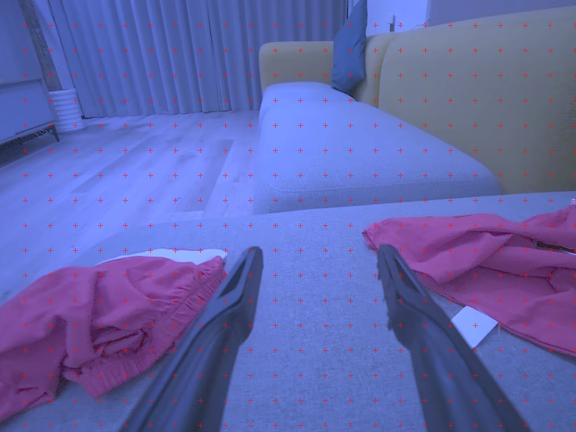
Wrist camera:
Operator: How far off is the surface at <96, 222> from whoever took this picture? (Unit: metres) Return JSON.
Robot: {"estimate_m": 1.28}
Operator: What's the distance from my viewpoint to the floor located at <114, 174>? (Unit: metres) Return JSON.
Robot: {"estimate_m": 1.80}
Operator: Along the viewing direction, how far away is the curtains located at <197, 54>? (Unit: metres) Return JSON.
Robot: {"estimate_m": 3.40}
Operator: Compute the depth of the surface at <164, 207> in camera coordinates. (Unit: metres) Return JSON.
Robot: {"estimate_m": 1.35}
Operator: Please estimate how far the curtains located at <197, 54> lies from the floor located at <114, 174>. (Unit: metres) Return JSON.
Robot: {"estimate_m": 2.22}
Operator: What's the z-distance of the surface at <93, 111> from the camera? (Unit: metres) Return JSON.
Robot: {"estimate_m": 3.61}
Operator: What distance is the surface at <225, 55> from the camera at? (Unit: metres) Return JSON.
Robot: {"estimate_m": 3.43}
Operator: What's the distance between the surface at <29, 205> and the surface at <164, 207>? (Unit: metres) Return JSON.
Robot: {"estimate_m": 0.69}
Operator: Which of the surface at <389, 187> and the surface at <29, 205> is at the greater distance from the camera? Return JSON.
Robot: {"estimate": "surface at <29, 205>"}
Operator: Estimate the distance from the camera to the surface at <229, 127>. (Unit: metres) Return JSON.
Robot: {"estimate_m": 2.84}
